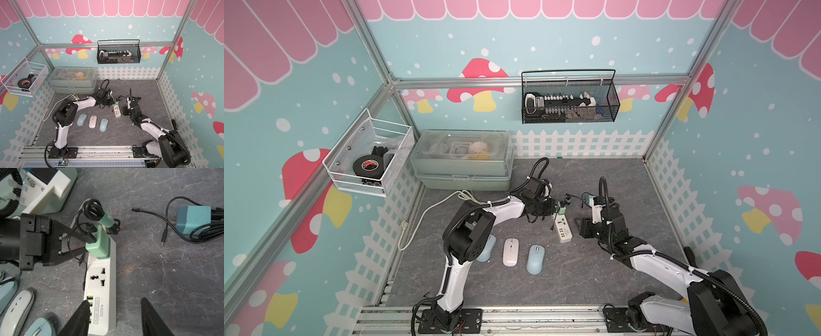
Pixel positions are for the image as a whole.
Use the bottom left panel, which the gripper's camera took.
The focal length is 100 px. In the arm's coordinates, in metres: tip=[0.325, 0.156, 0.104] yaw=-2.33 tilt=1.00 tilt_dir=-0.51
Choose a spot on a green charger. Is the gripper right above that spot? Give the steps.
Green charger: at (98, 247)
Where the gripper would land: (134, 309)
Offset right in the image ~ -0.033 m
Offset up in the image ~ 0.078 m
Image right, in the arm's axes = (cos(yaw), sin(yaw)) = (cos(-2.33), sin(-2.33)) = (-0.688, -0.725)
Image up, in the arm's axes = (-sin(yaw), cos(yaw)) = (0.725, -0.688)
Move = offset right * image right + offset up * image up = -0.033 * (-0.688, -0.725) + 0.078 * (0.725, -0.688) = (0.079, -0.030) m
Goal = tip + move = (0.325, 0.156) + (0.079, -0.030) = (0.404, 0.126) m
Length of the move = sqrt(0.079**2 + (-0.030)**2) = 0.085 m
Lined up (within 0.02 m)? 0.085 >= 0.02, so no
